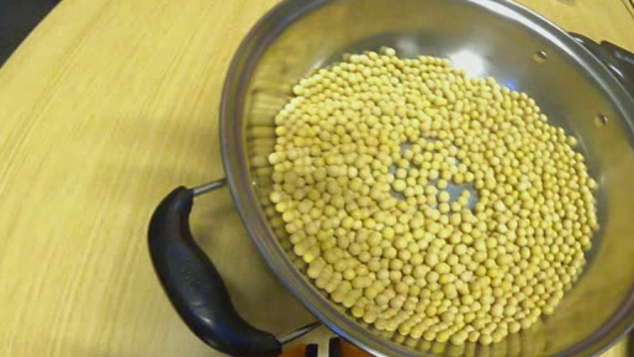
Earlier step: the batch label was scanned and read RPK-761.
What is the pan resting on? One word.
Table
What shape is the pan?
The pan is round.
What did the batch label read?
It read RPK-761.
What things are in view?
A metal pan with black handles, holding many yellow beans, is on a table.
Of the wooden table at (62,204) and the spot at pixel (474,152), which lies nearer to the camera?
the wooden table at (62,204)
